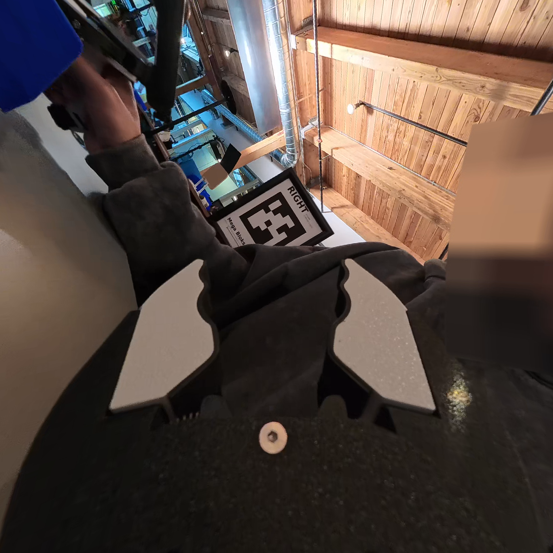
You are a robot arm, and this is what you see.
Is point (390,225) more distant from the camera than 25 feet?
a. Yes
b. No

b. No

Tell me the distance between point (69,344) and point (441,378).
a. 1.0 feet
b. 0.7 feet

b. 0.7 feet

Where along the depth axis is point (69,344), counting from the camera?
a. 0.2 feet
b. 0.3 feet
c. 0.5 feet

c. 0.5 feet

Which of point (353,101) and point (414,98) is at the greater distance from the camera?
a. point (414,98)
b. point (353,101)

b. point (353,101)

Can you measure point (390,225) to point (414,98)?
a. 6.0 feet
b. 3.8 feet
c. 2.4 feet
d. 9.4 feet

a. 6.0 feet

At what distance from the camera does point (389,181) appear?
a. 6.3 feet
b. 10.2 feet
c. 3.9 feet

b. 10.2 feet

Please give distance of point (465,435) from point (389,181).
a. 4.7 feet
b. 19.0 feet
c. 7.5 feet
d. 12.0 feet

d. 12.0 feet

